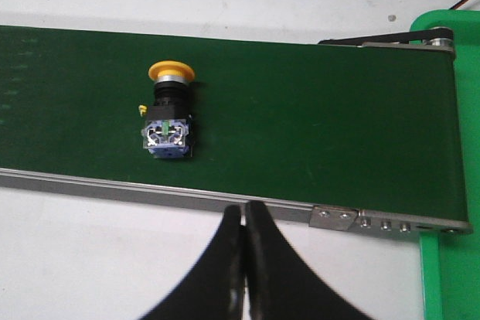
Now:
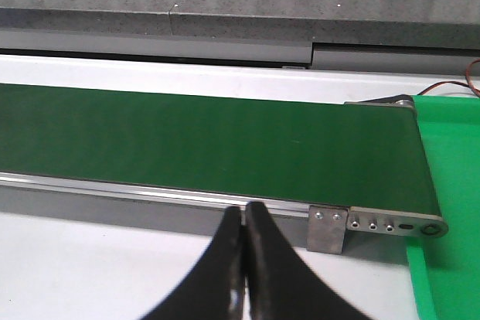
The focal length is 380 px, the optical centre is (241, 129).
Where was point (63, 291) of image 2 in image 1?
[55, 278]
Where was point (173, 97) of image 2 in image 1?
[142, 39]
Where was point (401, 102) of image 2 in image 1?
[437, 41]
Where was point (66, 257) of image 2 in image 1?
[51, 238]
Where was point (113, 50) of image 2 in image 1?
out of view
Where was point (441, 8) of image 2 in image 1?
out of view
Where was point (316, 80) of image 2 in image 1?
out of view
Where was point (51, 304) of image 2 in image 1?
[45, 292]
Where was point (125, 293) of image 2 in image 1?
[119, 278]
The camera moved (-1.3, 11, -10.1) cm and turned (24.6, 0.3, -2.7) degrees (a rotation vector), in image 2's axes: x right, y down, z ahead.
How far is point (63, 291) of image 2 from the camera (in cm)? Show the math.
Same point in image 1: (55, 278)
Lens distortion: small
Without the rotation = (55, 278) rotated by (-24.6, -0.3, 2.7) degrees = (-24, 509)
Parallax in y = 509 - 291 = 218 px
Pixels from centre = 509 - 129 = 380 px
Depth = (focal length * move down - pixels from centre * move ahead) / parallax = (380 * 11 - 380 * (-10.1)) / 218 = (4180 - (-3838)) / 218 = 8018 / 218 = 36.8 cm
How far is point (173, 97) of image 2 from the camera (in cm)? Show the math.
Same point in image 1: (142, 39)
Lens distortion: small
Without the rotation = (142, 39) rotated by (-24.6, -0.3, 2.7) degrees = (141, 200)
Parallax in y = 200 - 97 = 103 px
Pixels from centre = 200 - 129 = 71 px
Depth = (focal length * move down - pixels from centre * move ahead) / parallax = (380 * 11 - 71 * (-10.1)) / 103 = (4180 - (-717.1)) / 103 = 4897.1 / 103 = 47.5 cm
